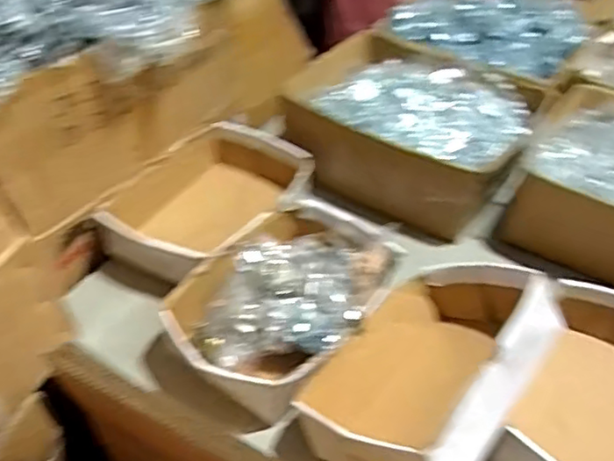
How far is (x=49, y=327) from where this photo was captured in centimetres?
63.5

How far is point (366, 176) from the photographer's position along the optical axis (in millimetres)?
846

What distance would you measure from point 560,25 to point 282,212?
588mm

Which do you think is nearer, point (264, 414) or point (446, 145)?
point (264, 414)

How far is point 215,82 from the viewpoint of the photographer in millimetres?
928

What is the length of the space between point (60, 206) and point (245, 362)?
0.272 meters

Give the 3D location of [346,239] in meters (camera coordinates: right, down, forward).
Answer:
(0.049, 0.011, 0.781)

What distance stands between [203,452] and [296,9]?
78.44 inches

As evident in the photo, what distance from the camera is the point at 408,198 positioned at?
2.719 feet

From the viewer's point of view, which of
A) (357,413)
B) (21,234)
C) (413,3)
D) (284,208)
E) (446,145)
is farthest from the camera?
(413,3)

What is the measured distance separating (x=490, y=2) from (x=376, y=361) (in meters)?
0.685

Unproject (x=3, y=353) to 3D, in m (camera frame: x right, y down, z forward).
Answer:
(-0.275, 0.112, 0.583)

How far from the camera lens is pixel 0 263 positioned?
0.564 meters

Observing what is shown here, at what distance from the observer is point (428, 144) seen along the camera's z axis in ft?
2.832

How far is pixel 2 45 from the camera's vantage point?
601 millimetres

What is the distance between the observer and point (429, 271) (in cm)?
71.7

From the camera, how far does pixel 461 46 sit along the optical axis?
40.22 inches

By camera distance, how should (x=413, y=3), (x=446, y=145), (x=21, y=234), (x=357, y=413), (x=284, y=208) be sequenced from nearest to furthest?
(x=21, y=234)
(x=357, y=413)
(x=284, y=208)
(x=446, y=145)
(x=413, y=3)

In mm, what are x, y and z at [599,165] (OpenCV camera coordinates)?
(375, -83, 792)

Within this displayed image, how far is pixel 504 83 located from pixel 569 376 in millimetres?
464

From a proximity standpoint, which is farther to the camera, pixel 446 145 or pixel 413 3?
pixel 413 3

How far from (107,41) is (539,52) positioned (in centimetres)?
68.8

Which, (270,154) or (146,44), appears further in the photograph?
(270,154)
